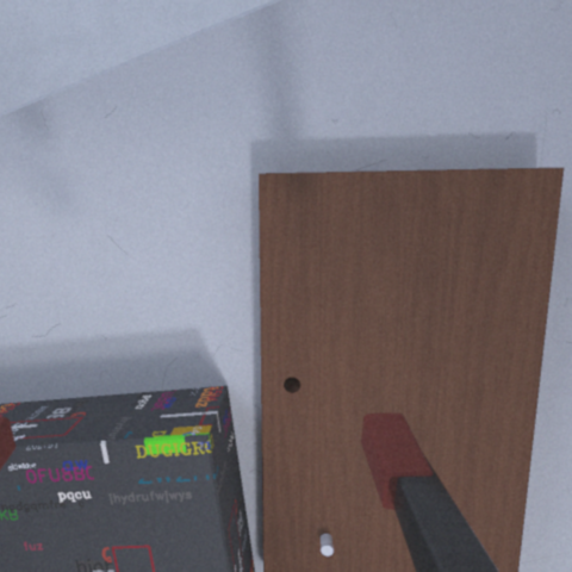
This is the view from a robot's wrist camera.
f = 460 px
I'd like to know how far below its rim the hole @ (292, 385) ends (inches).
0.5

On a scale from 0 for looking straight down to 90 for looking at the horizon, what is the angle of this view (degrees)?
11

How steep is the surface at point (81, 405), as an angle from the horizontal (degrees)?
90

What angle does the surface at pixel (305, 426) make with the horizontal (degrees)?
0

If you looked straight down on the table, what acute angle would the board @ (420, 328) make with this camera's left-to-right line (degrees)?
90

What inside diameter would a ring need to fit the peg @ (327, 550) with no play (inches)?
0.2

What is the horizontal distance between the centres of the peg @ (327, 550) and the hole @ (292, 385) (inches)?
2.6

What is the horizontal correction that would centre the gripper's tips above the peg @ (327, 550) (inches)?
3.7

